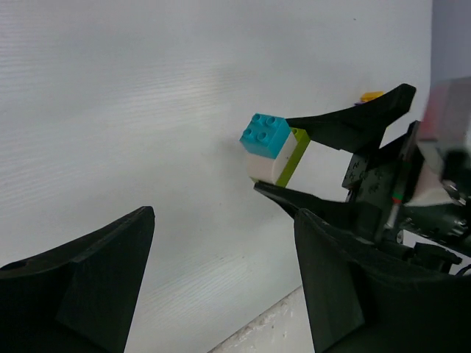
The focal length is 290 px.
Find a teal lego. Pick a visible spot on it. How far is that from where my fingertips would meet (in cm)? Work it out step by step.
Where the fingertips would meet: pixel (221, 213), depth ~ 14.9 cm
Teal lego: pixel (263, 137), depth ~ 24.8 cm
Ahead = object depth - fingertip depth = 24.8 - 14.9 = 9.9 cm
Right of the fingertips ~ 3.3 cm
Down from the fingertips ~ -5.4 cm
Straight-line distance = sqrt(ahead**2 + right**2 + down**2) = sqrt(9.9**2 + 3.3**2 + (-5.4)**2) = 11.7 cm
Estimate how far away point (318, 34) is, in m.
0.41
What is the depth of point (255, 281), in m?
0.41
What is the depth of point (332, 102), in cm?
45.2
